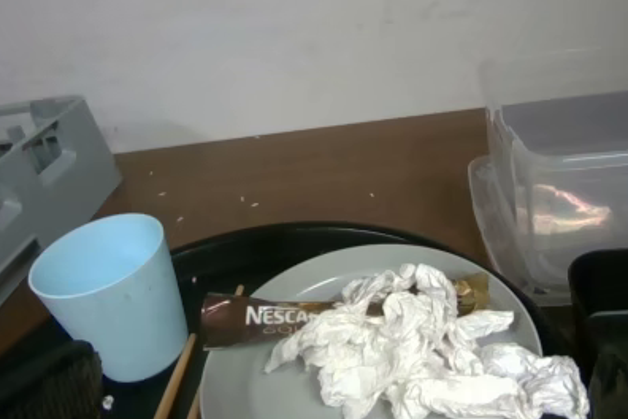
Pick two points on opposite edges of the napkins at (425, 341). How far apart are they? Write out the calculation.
True span ≈ 8.5 cm
Edges: (424, 265), (427, 416)
Span in pixels = √((427 − 424)² + (416 − 265)²) = 151 px
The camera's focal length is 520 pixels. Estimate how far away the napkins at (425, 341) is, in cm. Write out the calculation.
Depth = focal length × true span / span in pixels = 520 × 8.5 / 151 = 29.3 cm
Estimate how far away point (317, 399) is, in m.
0.289
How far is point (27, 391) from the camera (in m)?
0.074
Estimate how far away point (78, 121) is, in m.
0.530
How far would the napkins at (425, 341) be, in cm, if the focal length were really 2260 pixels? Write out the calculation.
Depth = focal length × true span / span in pixels = 2260 × 8.5 / 151 = 127.2 cm
